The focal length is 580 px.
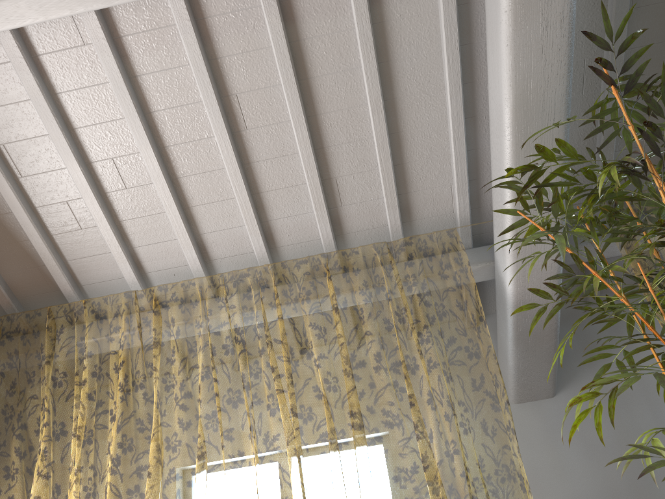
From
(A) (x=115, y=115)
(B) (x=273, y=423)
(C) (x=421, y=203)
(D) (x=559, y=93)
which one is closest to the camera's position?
(D) (x=559, y=93)

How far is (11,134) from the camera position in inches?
123

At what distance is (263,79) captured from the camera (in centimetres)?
304

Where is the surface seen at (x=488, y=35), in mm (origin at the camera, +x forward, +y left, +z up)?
(2640, -716, 981)

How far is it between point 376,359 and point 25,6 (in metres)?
8.95

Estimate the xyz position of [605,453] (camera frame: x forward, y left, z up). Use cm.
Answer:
(362, -172, -129)

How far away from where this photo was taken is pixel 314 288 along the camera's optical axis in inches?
438

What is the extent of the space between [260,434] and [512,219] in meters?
9.43

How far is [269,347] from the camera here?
58.5 feet

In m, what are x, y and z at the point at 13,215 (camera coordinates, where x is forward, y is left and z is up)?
(3.43, 1.90, 0.20)

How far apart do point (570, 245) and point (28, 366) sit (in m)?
12.5

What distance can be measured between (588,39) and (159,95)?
2281 mm

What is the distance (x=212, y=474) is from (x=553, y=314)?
10.5 meters

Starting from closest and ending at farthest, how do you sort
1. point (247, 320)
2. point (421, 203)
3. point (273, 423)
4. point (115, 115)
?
1. point (115, 115)
2. point (421, 203)
3. point (273, 423)
4. point (247, 320)

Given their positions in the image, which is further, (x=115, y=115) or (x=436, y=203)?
(x=436, y=203)

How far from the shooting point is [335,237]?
12.0ft

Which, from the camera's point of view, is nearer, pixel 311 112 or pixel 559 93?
pixel 559 93

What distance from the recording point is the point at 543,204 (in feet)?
8.04

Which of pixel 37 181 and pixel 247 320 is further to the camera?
pixel 247 320

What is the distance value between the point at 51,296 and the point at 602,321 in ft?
10.8

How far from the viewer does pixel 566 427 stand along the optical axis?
3723 mm

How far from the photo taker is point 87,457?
464 inches

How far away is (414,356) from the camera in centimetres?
1042
